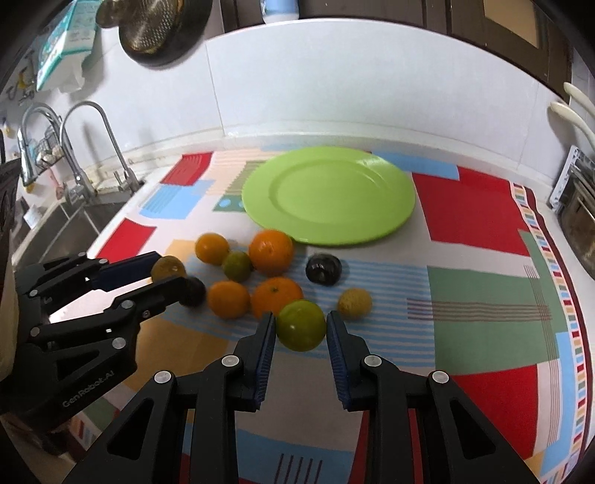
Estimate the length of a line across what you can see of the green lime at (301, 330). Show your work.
Actual size ≈ 2.9 cm
Endpoints: (301, 299), (301, 351)
Size in the image = 351 − 299 = 52 px
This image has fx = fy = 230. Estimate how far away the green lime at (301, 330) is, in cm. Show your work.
Depth = focal length × actual size ÷ size in the image = 230 × 2.9 ÷ 52 = 12.8 cm
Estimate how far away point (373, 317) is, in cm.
17.9
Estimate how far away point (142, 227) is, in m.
0.29
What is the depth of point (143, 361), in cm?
16.0
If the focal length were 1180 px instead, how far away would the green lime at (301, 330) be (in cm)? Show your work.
Depth = focal length × actual size ÷ size in the image = 1180 × 2.9 ÷ 52 = 65.8 cm
